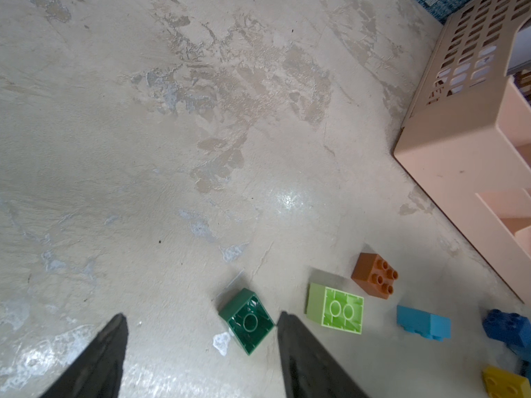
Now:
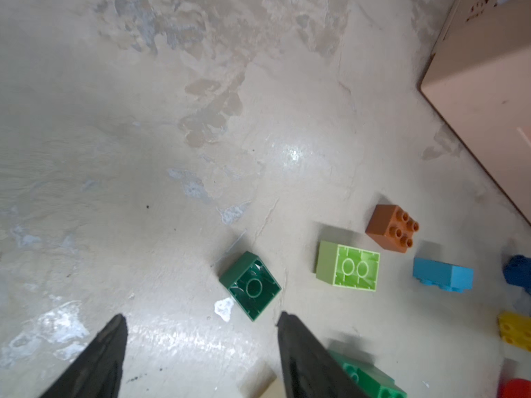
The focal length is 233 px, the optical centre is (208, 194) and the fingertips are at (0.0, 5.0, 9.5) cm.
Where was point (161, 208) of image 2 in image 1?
[171, 244]
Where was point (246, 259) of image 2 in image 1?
[243, 295]
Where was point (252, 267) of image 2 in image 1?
[248, 303]
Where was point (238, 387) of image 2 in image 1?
out of view
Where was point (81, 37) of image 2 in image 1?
[119, 101]
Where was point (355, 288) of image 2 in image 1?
[342, 329]
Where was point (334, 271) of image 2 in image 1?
[322, 312]
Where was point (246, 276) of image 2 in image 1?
[243, 311]
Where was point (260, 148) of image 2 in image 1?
[258, 197]
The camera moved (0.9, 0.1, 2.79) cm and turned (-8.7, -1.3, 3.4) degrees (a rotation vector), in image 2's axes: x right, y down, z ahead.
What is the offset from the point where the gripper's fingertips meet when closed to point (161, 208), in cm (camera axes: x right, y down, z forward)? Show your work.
In image 1: (171, 244)
Lens distortion: small
Corrected for the turn = (171, 244) rotated by (8.7, 1.3, -3.4) degrees = (179, 210)
Parallax in x = 179 - 161 = 18 px
Pixels from centre = 179 - 208 = -29 px
Depth = (focal length × move right - pixels from centre × move ahead) / parallax = (233 × 0.9 - (-29) × 2.79) / 18 = (209.7 - (-80.91)) / 18 = 290.61 / 18 = 16.1 cm
Right of the camera = (x - centre x) × depth / focal length = (161 - 208) × 16.1 / 233 = -3.2 cm
Down from the camera = (y - centre y) × depth / focal length = (208 - 194) × 16.1 / 233 = 1.0 cm
Offset = (right, down, depth) - fingertips = (-3.2, 1.0, 16.1) - (0.0, 5.0, 9.5) = (-3.2, -4.0, 6.6) cm
Between the fingers? no
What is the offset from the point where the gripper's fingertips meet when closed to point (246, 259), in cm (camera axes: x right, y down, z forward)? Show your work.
In image 1: (243, 295)
Lens distortion: small
Corrected for the turn = (243, 295) rotated by (8.7, 1.3, -3.4) degrees = (251, 253)
Parallax in y = 253 - 259 = -6 px, too small to triangulate
Depth ≈ 17.1 cm
Right of the camera ≈ 2.8 cm
Down from the camera ≈ 4.5 cm
Offset = (right, down, depth) - fingertips = (2.8, 4.5, 17.1) - (0.0, 5.0, 9.5) = (2.8, -0.5, 7.6) cm
Between the fingers? no
